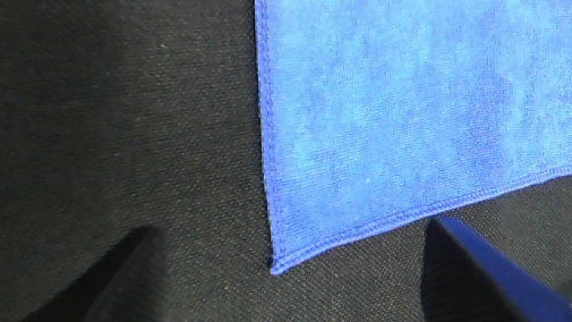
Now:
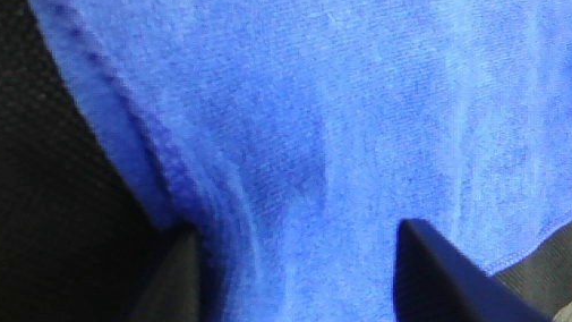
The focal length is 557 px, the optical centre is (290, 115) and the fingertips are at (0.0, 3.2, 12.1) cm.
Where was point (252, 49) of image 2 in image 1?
out of view
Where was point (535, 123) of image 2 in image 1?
out of view
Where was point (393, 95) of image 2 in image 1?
[469, 18]
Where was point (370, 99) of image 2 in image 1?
[453, 17]
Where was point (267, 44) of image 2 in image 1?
out of view
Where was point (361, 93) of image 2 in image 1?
[447, 12]
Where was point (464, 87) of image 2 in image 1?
[526, 25]
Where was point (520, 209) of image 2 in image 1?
out of view
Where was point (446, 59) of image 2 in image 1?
[508, 1]
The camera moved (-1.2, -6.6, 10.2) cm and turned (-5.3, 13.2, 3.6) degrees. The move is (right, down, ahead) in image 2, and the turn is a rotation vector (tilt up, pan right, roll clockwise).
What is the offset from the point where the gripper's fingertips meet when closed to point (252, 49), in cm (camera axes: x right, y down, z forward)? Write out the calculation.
Match in image 1: out of view, so can't triangulate
Depth by eye ≈ 12.4 cm
Right of the camera = (x − centre x) × depth / focal length = (252 − 290) × 12.4 / 557 = -0.8 cm
Down from the camera = (y − centre y) × depth / focal length = (49 − 115) × 12.4 / 557 = -1.5 cm
From the fingertips = (right, down, depth) − fingertips = (-0.8, -1.5, 12.4) − (0.0, 3.2, 12.1) = (-0.8, -4.7, 0.3) cm
If I closed now, would that point be between the fingertips? no
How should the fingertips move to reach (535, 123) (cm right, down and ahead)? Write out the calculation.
Match in image 1: out of view, so can't triangulate
Depth by eye ≈ 23.3 cm
Right of the camera ≈ 10.1 cm
Down from the camera ≈ 0.3 cm
From the fingertips = (right, down, depth) − fingertips = (10.1, 0.3, 23.3) − (0.0, 3.2, 12.1) = (10.1, -2.9, 11.2) cm
If I closed now, would that point be between the fingertips? no
